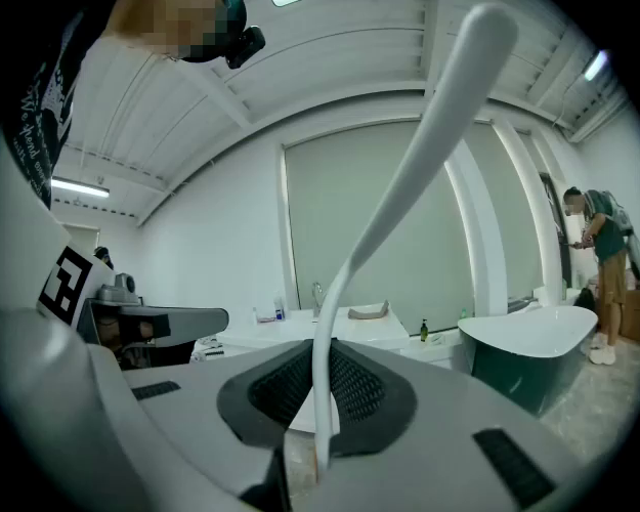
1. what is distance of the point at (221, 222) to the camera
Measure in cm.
The point at (221, 222) sits about 146.9 centimeters away.
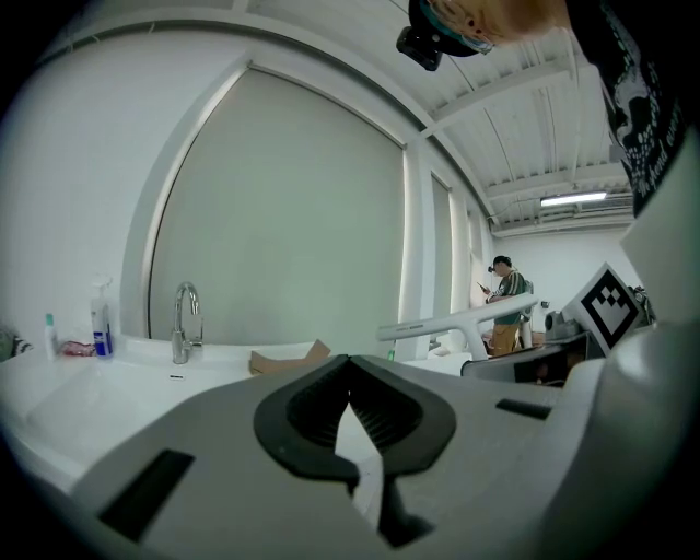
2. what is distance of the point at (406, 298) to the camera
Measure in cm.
The point at (406, 298) sits about 125.5 centimeters away.
